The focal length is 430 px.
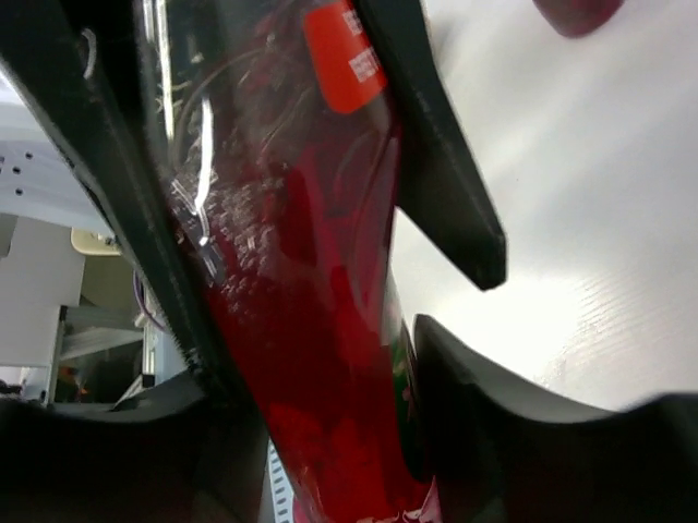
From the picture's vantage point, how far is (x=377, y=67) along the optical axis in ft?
0.26

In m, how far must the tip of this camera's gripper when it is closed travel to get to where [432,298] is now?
0.24

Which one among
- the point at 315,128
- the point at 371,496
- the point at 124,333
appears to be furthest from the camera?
the point at 124,333

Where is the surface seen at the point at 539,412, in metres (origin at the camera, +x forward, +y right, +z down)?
(0.064, 0.028, 0.022)

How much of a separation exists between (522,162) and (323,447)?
31.7 cm

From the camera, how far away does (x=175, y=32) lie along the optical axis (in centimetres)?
6.4

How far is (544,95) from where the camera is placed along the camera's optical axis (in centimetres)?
33.9

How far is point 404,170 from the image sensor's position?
0.316 ft

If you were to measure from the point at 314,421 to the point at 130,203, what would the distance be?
5.2 centimetres

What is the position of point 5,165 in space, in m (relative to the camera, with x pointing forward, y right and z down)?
(0.373, -0.307, -0.089)

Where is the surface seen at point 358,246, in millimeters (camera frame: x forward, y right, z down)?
(74, 1, -3)

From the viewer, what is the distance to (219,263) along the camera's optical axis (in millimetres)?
70

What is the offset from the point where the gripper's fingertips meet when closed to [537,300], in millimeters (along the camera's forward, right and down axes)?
(160, 135, 5)

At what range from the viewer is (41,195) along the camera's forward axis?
0.39m

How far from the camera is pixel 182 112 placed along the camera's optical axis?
0.216 feet

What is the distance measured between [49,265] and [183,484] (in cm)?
268.5

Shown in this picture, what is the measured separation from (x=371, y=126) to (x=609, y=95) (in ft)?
1.01

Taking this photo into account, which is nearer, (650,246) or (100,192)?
(100,192)

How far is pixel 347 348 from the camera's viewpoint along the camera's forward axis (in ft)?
0.25

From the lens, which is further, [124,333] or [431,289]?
[124,333]

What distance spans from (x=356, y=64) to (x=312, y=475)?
78mm

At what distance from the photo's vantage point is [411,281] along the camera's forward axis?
15.87 inches

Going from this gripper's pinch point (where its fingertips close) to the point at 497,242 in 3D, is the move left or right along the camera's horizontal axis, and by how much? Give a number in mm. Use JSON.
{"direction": "right", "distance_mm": 29}

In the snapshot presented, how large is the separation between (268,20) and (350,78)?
0.01 m

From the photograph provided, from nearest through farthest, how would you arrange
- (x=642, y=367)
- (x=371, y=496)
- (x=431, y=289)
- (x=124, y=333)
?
(x=371, y=496) → (x=642, y=367) → (x=431, y=289) → (x=124, y=333)

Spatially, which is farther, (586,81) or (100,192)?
(586,81)

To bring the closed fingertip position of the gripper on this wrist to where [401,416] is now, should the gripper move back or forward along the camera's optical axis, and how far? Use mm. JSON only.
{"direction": "back", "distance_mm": 59}
